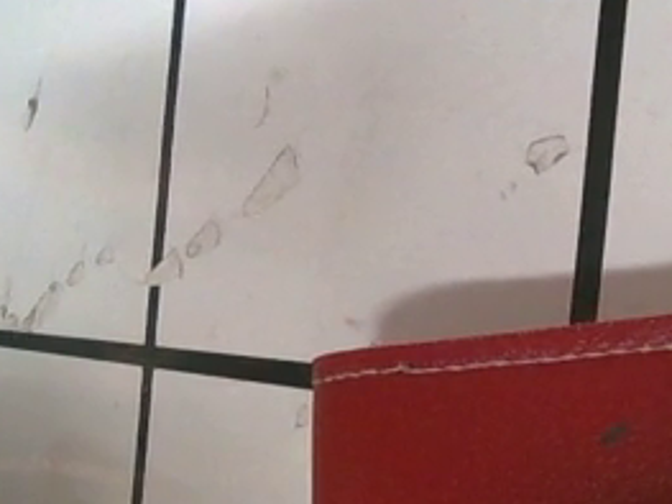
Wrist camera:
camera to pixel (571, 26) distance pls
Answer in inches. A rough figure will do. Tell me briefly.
5 inches or so.

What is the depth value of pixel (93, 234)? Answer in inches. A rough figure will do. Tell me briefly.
About 8 inches.

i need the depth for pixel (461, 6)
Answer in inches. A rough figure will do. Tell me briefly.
Pixel (461, 6) sits about 5 inches away.

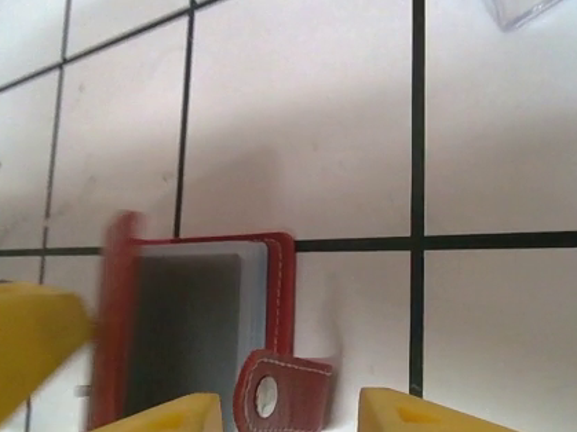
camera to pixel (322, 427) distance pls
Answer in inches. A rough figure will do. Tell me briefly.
6 inches or so.

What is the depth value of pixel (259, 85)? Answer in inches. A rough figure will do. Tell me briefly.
About 8 inches.

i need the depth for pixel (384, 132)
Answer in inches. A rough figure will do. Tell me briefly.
Pixel (384, 132) sits about 6 inches away.

